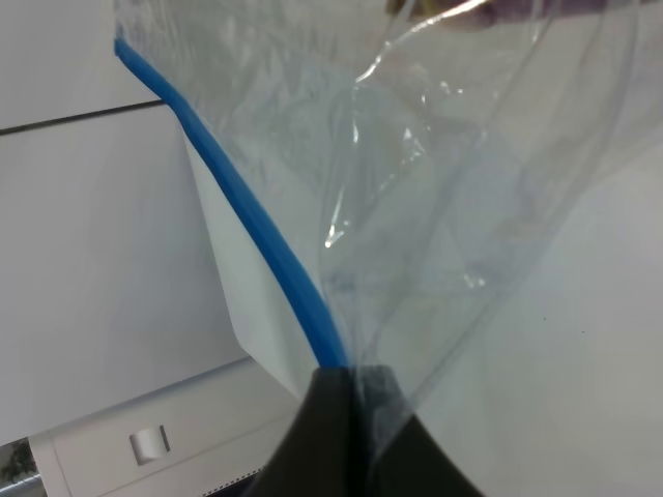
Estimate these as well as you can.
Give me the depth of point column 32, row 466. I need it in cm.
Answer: Point column 32, row 466 sits about 94.1 cm away.
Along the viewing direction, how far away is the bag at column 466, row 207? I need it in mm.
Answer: Estimated at 303 mm.
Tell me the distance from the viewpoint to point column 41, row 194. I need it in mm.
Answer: It's 615 mm away.
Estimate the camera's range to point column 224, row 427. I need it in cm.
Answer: About 99.5 cm.
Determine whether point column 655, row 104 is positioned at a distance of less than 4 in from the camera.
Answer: no
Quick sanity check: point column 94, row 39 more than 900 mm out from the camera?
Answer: no
